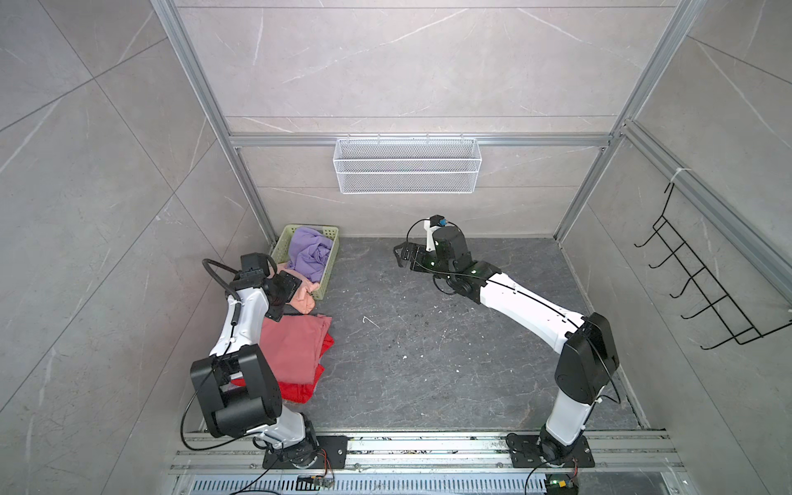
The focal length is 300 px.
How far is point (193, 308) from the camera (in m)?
0.816
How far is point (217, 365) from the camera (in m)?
0.453
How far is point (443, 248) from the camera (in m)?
0.642
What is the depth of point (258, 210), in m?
1.124
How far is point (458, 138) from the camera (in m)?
0.913
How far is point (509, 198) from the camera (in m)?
1.112
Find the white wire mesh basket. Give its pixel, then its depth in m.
(363, 169), 0.953 m
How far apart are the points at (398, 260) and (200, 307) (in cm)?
56.6
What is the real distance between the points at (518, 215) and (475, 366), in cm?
63.1
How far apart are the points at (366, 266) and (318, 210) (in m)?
0.287
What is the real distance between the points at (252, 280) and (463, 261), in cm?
44.3
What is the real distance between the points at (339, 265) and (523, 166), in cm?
74.1
